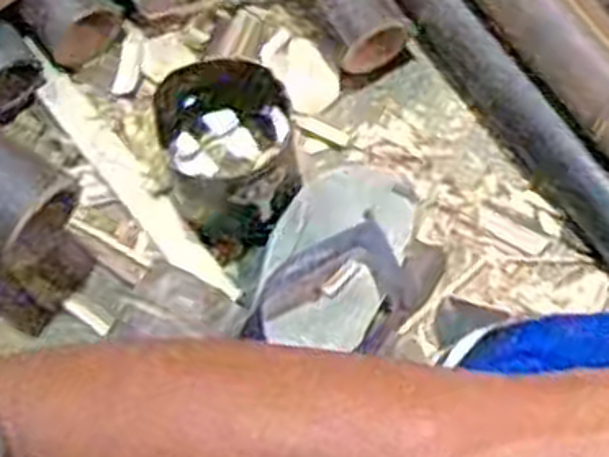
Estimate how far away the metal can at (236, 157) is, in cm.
87.3
